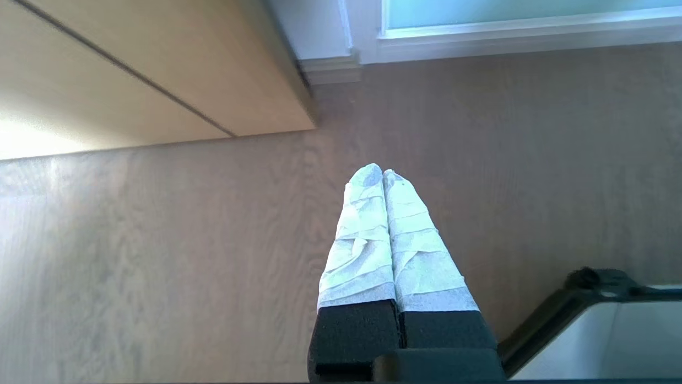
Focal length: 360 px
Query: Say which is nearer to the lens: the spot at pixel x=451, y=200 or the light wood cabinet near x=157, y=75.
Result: The light wood cabinet near x=157, y=75.
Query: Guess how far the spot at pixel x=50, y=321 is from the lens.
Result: About 70.7 centimetres.
